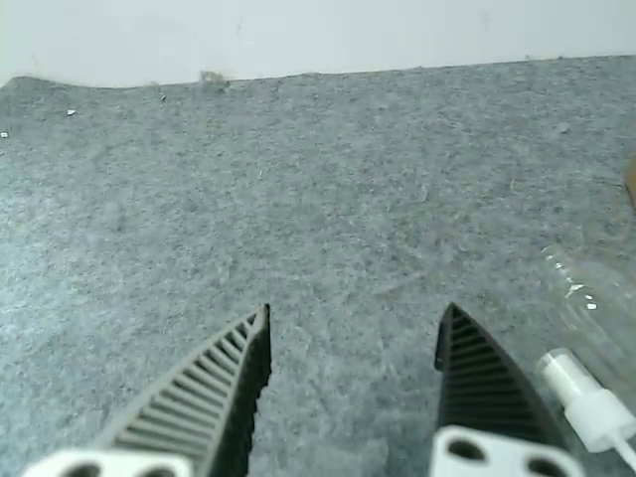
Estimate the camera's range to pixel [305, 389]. Approximately 21.1 centimeters
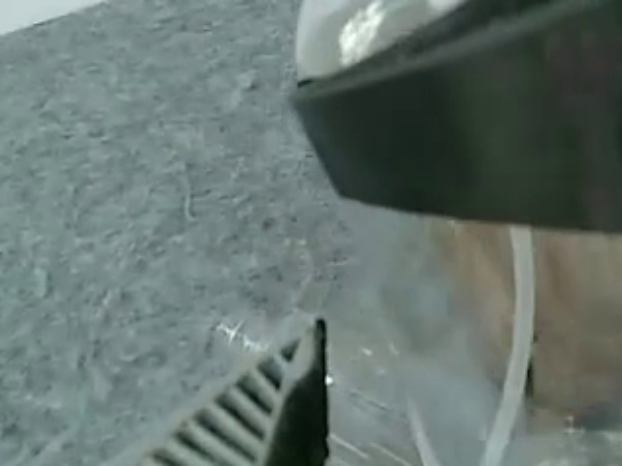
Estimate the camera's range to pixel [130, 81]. Approximately 40.4 centimeters
